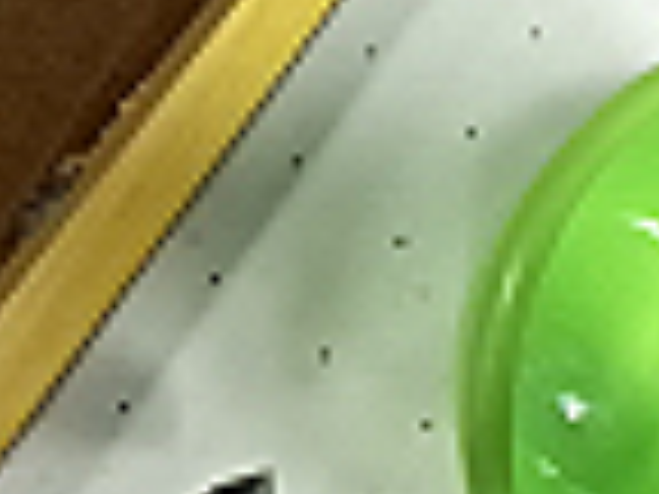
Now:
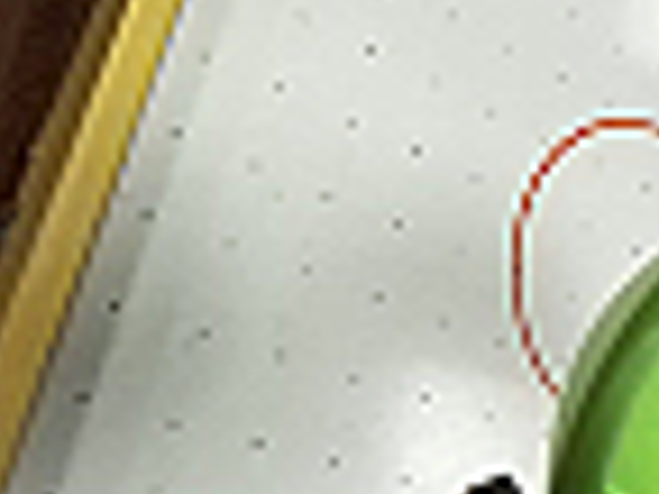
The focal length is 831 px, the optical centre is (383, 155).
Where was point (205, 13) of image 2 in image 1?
out of view
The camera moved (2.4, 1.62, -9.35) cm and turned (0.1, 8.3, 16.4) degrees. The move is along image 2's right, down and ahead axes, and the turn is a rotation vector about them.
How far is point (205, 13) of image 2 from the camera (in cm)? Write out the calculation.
Match in image 1: out of view, so can't triangulate
Estimated depth ~ 25.2 cm
